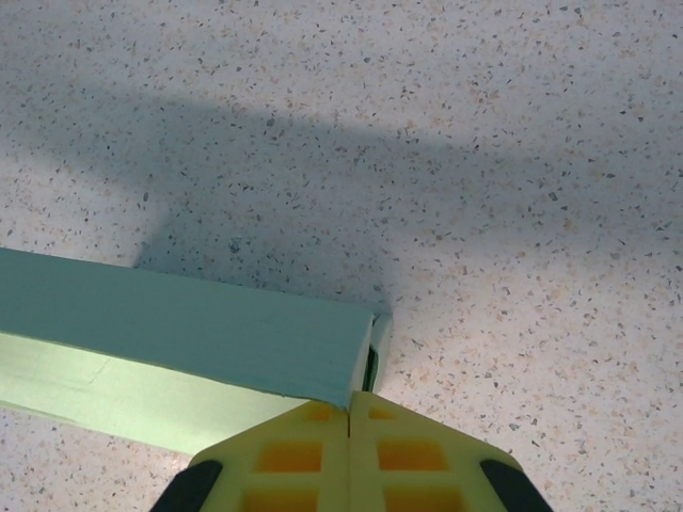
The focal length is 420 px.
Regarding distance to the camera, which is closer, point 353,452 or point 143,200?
point 353,452

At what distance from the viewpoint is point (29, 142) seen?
10.28 inches

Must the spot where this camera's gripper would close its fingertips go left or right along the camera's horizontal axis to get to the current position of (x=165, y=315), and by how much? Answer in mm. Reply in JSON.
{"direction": "left", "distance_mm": 45}

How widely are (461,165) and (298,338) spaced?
155 mm

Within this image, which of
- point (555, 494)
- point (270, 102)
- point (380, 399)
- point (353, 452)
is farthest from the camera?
point (270, 102)

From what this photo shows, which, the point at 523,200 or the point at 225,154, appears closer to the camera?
the point at 523,200

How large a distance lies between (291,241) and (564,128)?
0.15 meters

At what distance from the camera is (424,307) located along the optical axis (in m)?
0.21

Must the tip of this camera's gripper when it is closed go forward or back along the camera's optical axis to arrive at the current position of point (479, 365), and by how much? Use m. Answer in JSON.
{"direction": "forward", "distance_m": 0.111}

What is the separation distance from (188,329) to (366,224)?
0.447 ft

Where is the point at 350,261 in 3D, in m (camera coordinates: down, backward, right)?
(0.001, -0.220, 0.004)

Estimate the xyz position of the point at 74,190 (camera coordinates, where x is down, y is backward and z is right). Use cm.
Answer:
(-4.3, -25.2, -16.4)

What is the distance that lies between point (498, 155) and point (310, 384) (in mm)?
174

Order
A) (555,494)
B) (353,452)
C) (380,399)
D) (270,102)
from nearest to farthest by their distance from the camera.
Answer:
(353,452) < (380,399) < (555,494) < (270,102)

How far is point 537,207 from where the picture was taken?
0.21 metres

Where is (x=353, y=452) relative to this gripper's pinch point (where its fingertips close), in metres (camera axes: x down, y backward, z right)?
(-0.005, 0.028, 0.000)

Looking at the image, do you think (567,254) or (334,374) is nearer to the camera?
(334,374)

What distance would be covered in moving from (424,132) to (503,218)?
0.197 feet

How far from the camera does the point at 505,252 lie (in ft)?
0.68

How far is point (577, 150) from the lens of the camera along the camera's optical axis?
20.5cm

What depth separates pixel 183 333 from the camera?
0.315 ft

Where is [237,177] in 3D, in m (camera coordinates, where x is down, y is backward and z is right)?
(-0.047, -0.235, -0.059)

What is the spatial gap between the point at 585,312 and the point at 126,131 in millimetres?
272

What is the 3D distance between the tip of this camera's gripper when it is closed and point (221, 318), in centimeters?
3.8

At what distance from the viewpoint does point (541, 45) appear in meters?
0.21

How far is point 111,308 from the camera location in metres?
0.10

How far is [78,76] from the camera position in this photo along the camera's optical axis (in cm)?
25.9
